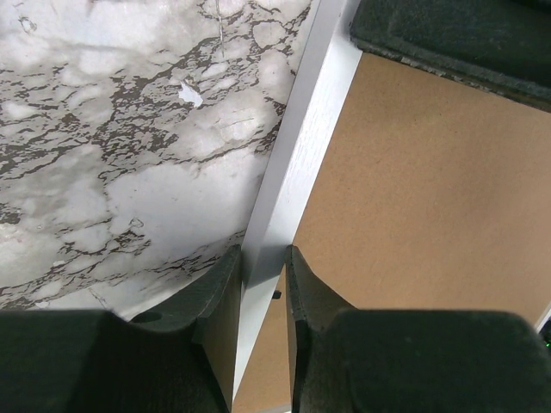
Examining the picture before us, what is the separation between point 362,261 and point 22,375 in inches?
6.73

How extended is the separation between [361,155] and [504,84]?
0.204 feet

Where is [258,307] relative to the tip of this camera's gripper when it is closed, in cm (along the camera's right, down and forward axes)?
(-0.2, 2.6, 0.5)

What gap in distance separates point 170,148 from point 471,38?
0.102 m

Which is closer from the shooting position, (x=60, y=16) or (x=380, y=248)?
(x=60, y=16)

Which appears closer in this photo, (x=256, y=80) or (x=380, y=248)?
(x=256, y=80)

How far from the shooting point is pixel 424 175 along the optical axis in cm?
17.9

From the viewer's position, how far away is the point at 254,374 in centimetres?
18.3

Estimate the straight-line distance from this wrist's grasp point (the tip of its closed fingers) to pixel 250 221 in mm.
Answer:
15

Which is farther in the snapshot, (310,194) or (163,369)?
(310,194)

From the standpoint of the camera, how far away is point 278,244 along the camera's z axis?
5.65 inches

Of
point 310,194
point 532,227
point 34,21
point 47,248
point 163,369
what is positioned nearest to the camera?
point 163,369

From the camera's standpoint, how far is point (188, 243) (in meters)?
0.139

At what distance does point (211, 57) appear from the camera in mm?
113

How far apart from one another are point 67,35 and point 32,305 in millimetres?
91

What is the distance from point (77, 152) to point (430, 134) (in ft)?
0.507

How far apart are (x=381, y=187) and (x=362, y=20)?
83 mm

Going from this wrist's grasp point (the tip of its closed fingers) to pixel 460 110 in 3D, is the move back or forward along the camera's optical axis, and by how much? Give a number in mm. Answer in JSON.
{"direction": "forward", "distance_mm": 22}

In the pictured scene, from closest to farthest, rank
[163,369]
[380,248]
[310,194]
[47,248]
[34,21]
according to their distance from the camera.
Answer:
1. [163,369]
2. [34,21]
3. [47,248]
4. [310,194]
5. [380,248]

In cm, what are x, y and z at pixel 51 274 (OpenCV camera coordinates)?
(-8.0, 2.3, 11.8)

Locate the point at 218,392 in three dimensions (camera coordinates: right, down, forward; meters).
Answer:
(-0.016, 0.048, 0.087)

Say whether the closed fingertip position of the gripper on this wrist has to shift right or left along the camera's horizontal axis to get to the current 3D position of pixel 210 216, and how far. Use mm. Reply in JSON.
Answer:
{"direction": "left", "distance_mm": 21}

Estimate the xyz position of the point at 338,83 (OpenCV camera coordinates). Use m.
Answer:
(0.022, -0.047, 0.124)

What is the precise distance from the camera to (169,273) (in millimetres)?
140

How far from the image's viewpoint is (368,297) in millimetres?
205

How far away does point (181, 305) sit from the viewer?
8.2 centimetres

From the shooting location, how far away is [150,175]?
0.120 meters
